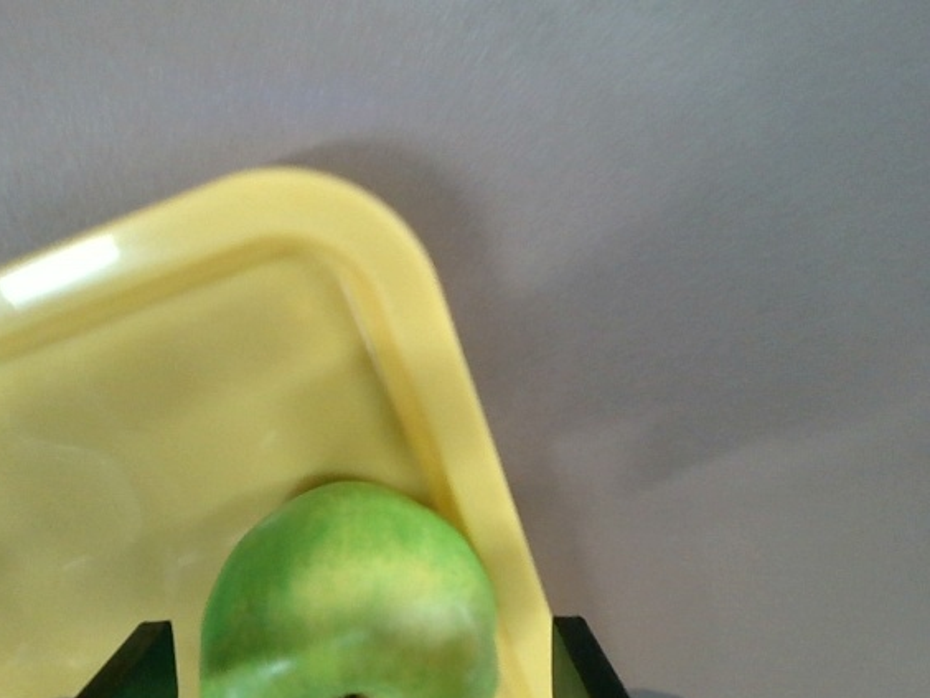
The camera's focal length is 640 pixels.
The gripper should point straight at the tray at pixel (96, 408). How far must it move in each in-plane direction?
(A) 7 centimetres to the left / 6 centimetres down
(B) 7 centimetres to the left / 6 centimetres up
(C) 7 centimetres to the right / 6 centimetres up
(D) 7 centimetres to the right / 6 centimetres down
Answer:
(B)
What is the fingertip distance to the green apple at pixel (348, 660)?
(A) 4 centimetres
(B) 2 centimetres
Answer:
(B)
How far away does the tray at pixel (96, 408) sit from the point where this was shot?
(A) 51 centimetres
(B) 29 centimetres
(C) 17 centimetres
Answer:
(C)
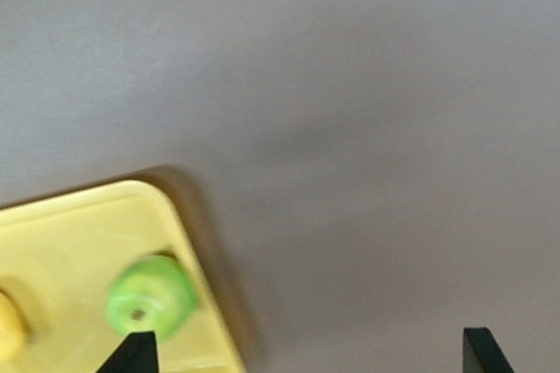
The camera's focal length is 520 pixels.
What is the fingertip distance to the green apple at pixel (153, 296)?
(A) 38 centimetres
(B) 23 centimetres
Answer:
(A)
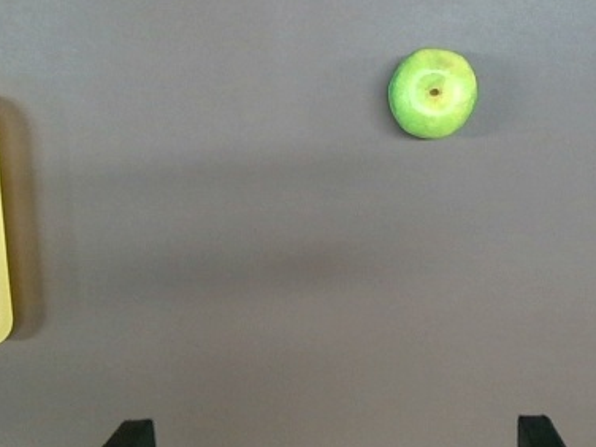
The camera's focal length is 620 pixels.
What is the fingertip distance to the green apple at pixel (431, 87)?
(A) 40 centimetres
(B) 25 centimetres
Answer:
(A)
